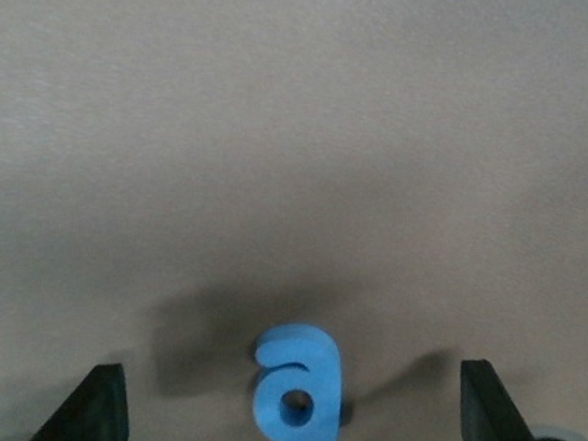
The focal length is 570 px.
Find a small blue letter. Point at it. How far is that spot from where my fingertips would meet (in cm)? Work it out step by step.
Where the fingertips would meet: pixel (294, 369), depth ≈ 16.4 cm
Small blue letter: pixel (301, 359), depth ≈ 15.0 cm
Ahead = object depth − fingertip depth = 15.0 − 16.4 = -1.4 cm
Right of the fingertips ≈ 0.3 cm
Down from the fingertips ≈ -0.8 cm
Straight-line distance = √(ahead² + right² + down²) = √((-1.4)² + 0.3² + (-0.8)²) = 1.6 cm
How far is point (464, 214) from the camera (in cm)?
15.3
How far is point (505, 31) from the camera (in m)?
0.14
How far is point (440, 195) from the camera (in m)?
0.15
